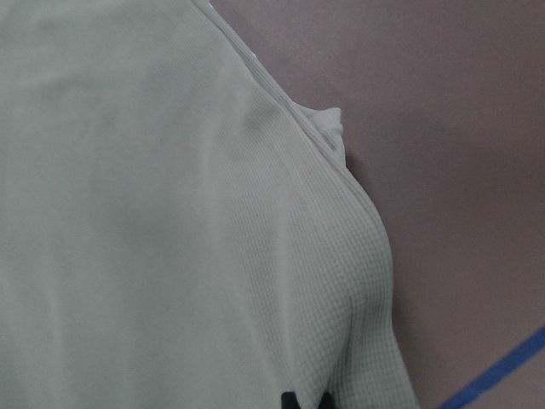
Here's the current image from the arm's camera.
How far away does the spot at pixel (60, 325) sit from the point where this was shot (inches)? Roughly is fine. 12 inches
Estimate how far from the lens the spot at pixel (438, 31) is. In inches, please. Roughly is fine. 10 inches
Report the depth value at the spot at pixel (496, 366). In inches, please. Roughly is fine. 9 inches
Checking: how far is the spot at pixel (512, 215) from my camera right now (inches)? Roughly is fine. 9 inches
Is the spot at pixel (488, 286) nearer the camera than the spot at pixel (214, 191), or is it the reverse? the spot at pixel (488, 286)
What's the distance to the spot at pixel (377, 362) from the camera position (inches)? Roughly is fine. 6 inches
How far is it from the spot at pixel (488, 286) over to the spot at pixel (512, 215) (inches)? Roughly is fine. 2 inches
